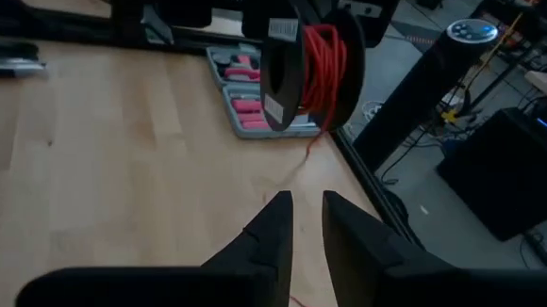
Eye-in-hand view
What's the depth to the small black spool at (310, 65)? Say it as you would aloud.
one hundred forty-eight millimetres
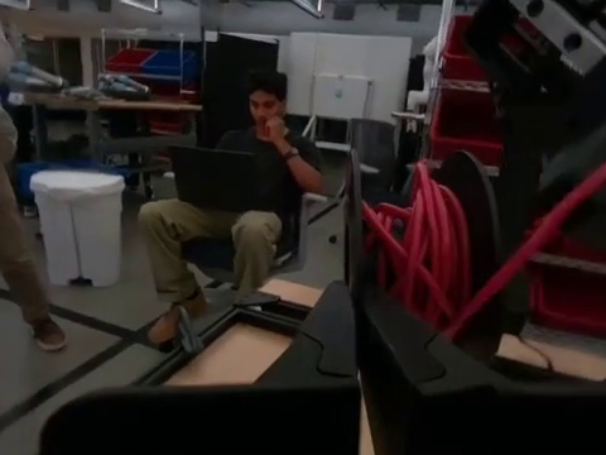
What's the depth to pixel (283, 369)? Say it as you would aloud.
sixty-two millimetres
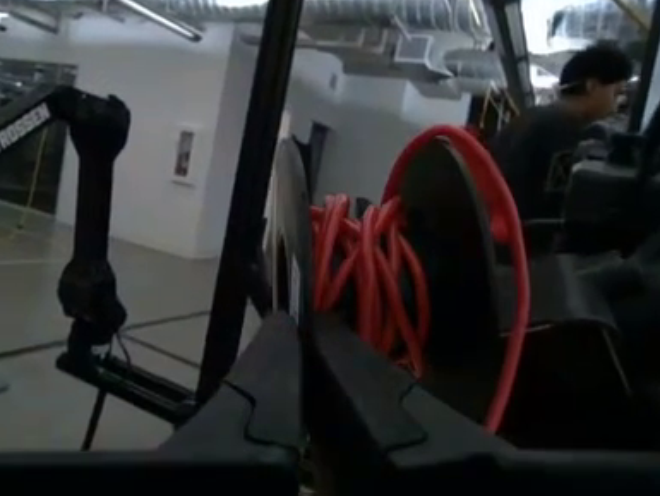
What's the depth to the black spool at (448, 256)? Say it as you would aloud.
one hundred thirty-one millimetres
